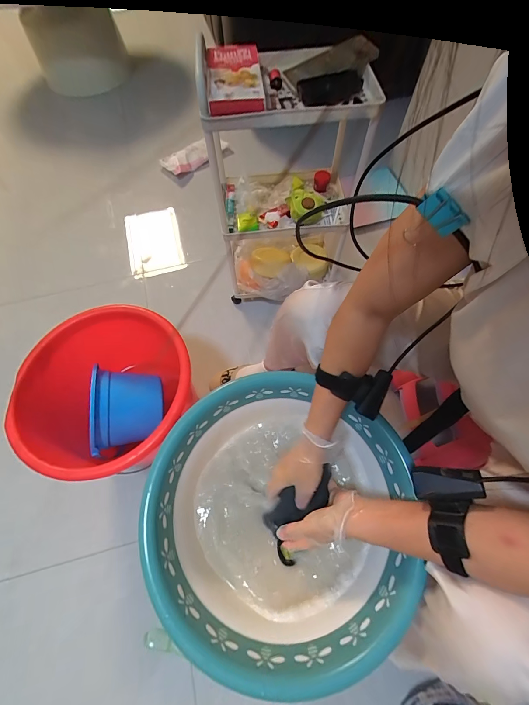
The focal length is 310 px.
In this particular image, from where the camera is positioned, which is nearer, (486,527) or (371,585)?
(486,527)

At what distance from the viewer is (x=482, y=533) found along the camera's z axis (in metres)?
0.316

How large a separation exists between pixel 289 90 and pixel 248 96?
182 mm

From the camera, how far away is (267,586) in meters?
0.464

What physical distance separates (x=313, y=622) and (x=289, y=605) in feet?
0.128

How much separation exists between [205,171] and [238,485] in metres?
1.466

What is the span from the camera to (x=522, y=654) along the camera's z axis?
0.278 meters

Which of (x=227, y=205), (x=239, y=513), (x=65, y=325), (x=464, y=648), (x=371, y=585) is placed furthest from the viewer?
(x=227, y=205)

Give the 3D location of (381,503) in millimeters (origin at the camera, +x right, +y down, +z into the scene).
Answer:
(149, 193, 394)

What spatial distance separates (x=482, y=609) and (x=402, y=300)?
31.9cm

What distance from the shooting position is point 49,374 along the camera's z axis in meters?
0.640

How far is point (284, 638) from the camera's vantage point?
41.4 cm

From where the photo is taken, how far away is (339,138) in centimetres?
76.0

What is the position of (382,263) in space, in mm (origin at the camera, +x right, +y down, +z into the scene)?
(119, -90, 312)

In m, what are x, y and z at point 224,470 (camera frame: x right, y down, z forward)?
(-0.071, 0.209, 0.545)

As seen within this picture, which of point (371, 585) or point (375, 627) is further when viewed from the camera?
point (371, 585)

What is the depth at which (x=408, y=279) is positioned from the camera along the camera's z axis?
0.298 meters

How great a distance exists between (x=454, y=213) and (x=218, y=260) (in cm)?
103.8

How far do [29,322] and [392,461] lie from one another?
58.03 inches

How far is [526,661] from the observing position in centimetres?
27.5

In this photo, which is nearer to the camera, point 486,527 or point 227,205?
point 486,527

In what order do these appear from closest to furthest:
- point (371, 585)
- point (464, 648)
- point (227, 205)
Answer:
point (464, 648) < point (371, 585) < point (227, 205)

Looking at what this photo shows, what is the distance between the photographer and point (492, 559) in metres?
0.301
